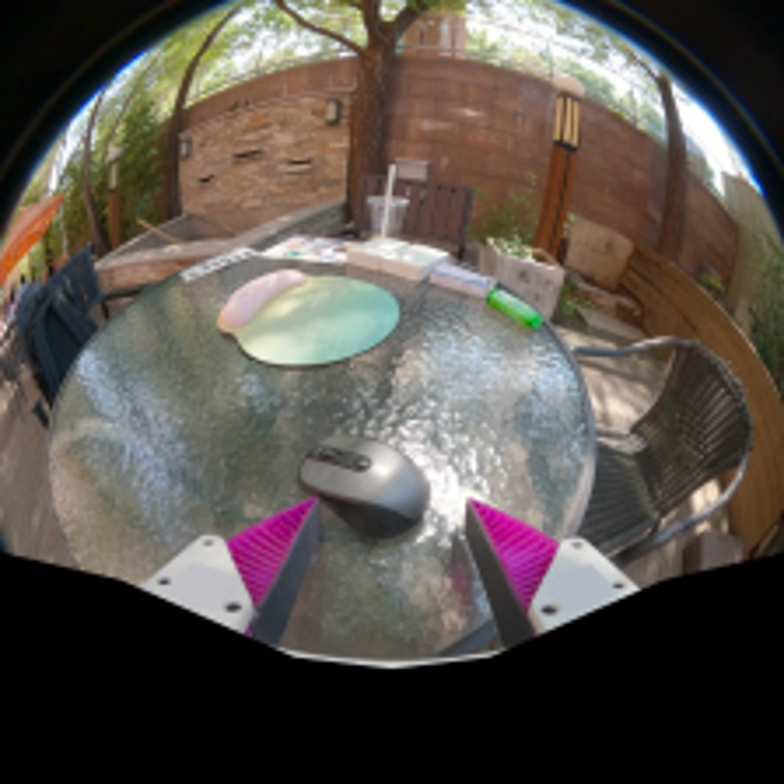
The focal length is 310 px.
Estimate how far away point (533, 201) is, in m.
2.59
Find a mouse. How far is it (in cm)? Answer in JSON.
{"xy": [383, 495], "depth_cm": 19.2}
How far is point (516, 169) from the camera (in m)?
2.40
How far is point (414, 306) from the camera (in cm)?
42.2
